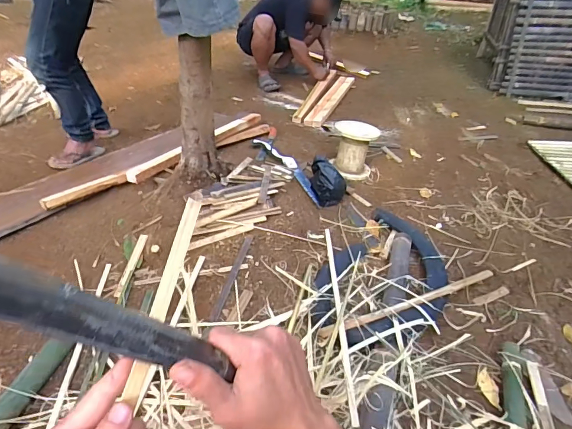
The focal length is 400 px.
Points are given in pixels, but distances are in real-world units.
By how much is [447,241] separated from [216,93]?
1866mm

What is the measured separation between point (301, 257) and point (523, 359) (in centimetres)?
64.8

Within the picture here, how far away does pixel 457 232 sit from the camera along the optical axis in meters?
1.468

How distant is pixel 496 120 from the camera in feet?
8.310

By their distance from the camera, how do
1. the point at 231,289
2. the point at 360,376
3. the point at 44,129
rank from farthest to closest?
1. the point at 44,129
2. the point at 231,289
3. the point at 360,376

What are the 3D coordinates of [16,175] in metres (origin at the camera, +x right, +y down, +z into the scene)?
(-1.151, -0.165, 1.703)

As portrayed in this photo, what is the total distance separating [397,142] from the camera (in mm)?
2186

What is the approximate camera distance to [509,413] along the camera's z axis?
912mm

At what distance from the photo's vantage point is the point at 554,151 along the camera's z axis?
2.132 m

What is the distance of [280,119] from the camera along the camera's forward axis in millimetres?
2353

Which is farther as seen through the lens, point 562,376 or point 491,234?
point 491,234

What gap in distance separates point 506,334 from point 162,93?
2439 millimetres

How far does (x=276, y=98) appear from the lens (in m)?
2.742

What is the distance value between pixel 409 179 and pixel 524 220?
494 millimetres

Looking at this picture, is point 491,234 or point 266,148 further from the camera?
point 266,148

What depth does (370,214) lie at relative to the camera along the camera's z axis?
1520 mm

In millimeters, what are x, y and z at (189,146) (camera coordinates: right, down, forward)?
(-330, -231, 1361)

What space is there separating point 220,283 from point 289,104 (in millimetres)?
1793

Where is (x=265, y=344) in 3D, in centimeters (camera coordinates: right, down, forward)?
(-1.7, 10.7, 32.9)

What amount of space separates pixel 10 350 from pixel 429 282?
1.159 metres

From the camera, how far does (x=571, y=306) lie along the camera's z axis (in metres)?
1.215

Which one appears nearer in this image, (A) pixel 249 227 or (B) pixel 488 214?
(A) pixel 249 227

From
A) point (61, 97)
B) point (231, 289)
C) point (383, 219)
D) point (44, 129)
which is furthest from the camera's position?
point (44, 129)
